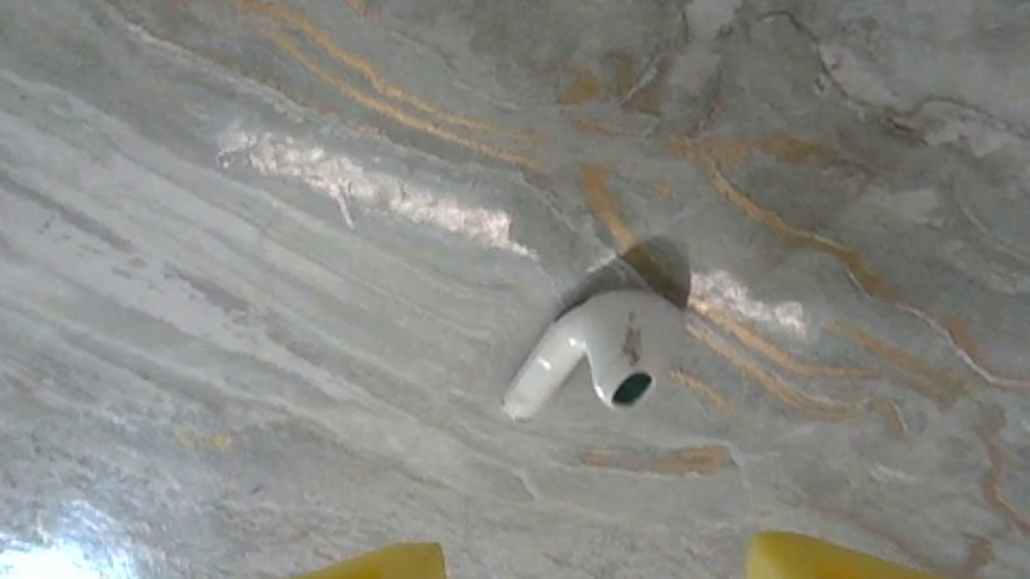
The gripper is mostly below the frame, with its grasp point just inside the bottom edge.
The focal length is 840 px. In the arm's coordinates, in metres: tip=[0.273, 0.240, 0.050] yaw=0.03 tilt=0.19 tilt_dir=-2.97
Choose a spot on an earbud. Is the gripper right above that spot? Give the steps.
Earbud: at (625, 330)
Where the gripper would land: (638, 395)
Gap right in the picture: about -0.002 m
Gap up in the picture: about 0.010 m
Picture right, in the arm's axes = (cos(yaw), sin(yaw)) = (cos(0.03), sin(0.03)) = (1.000, 0.030)
Picture up, in the arm's axes = (-sin(yaw), cos(yaw)) = (-0.030, 1.000)
Move = gap right * picture right + gap up * picture up = -0.002 * (1.000, 0.030) + 0.010 * (-0.030, 1.000) = (-0.002, 0.010) m
Goal = tip + move = (0.273, 0.240) + (-0.002, 0.010) = (0.271, 0.250) m
Distance to move = sqrt((-0.002)^2 + 0.010^2) = 0.010 m
Lined up (within 0.02 m)? 0.010 < 0.02, so yes
